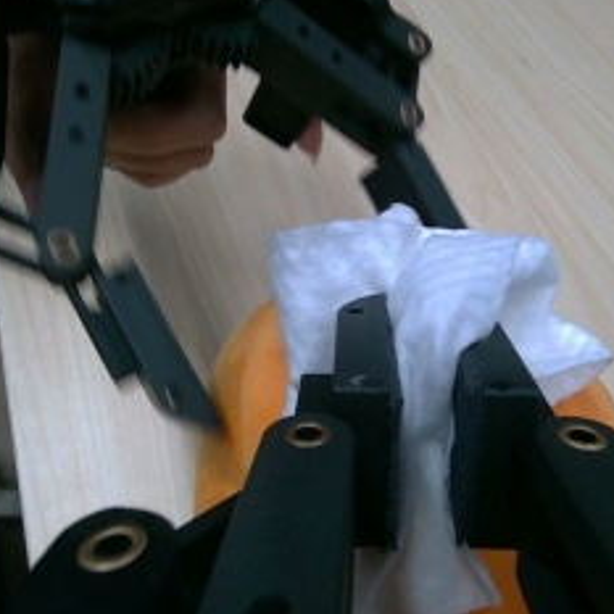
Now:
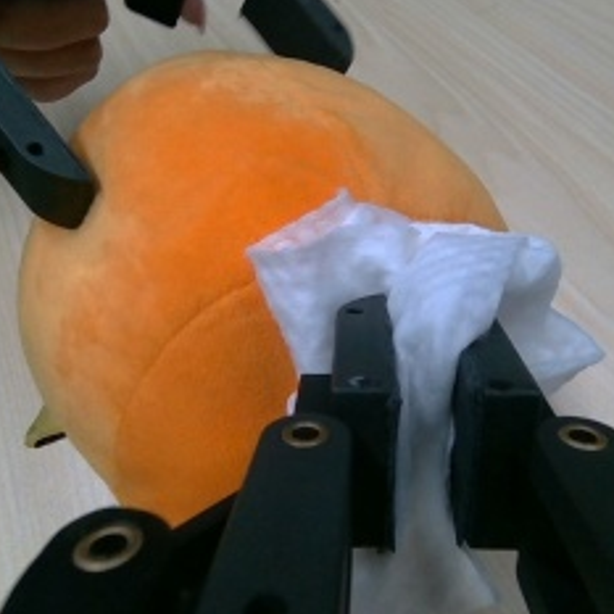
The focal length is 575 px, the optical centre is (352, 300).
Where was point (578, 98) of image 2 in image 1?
[603, 210]
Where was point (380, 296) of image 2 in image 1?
moved
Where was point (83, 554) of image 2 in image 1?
on the gripper
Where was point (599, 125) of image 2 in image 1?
out of view
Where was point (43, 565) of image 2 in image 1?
on the gripper
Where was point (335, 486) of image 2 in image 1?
on the gripper
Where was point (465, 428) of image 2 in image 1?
on the gripper
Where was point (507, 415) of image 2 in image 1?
on the gripper
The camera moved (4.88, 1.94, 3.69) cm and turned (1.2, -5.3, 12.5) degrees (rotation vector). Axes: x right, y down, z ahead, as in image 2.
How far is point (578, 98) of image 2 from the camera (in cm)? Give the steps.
Same point in image 1: (603, 210)
Lens distortion: small
Corrected for the turn = (603, 210) rotated by (-1.2, 5.3, -12.5) degrees = (642, 158)
Shift in x = 642 - 578 = 64 px
Pixels from centre = 642 - 352 = 290 px
Depth = (focal length * move right - pixels from centre * move ahead) / shift = (575 * 4.88 - 290 * 3.69) / 64 = (2806 - 1070.1) / 64 = 1735.9 / 64 = 27.1 cm
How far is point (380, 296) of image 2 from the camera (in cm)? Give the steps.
Same point in image 1: it moved, so can't triangulate
Depth by eye ≈ 9.6 cm
